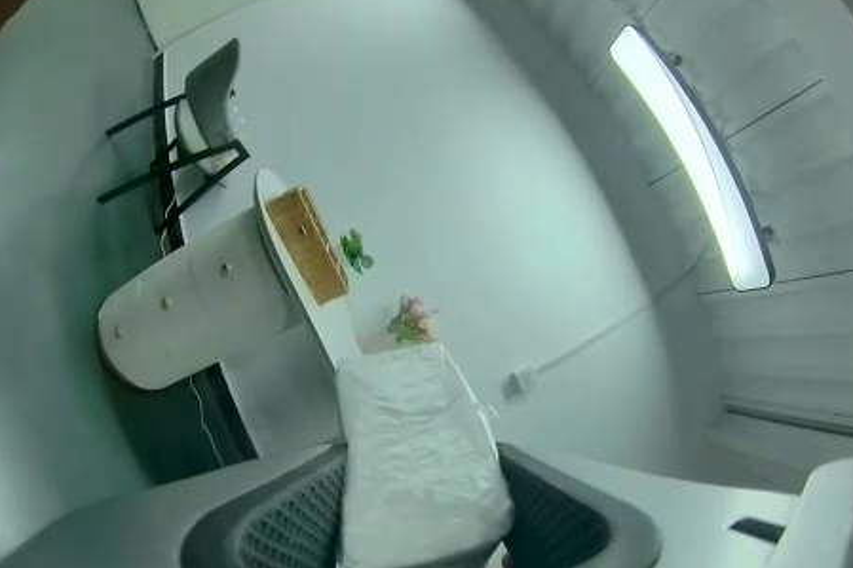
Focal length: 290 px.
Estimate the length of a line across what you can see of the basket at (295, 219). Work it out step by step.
Actual size ≈ 30.1 cm
Edges: (284, 194), (335, 296)
Size in pixels = √((335 - 284)² + (296 - 194)²) = 114 px
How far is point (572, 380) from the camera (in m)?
1.281
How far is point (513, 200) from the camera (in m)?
1.338
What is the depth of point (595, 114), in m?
1.420
